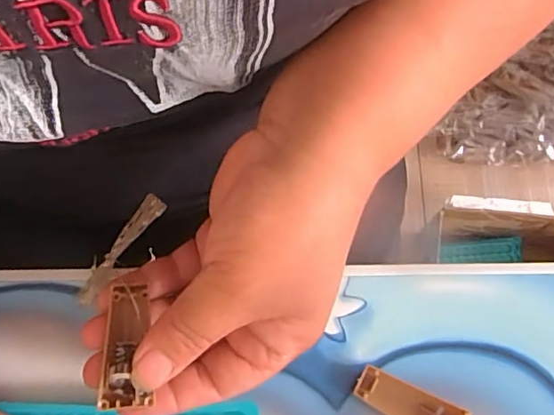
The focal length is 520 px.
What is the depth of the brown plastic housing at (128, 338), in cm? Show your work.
Opposite edges: (125, 283), (124, 408)
True size ≈ 5.1 cm
Apparent size = sqrt((125 - 124)^2 + (408 - 283)^2) = 125 px
Depth = focal length * true size / apparent size = 520 * 5.1 / 125 = 21.2 cm
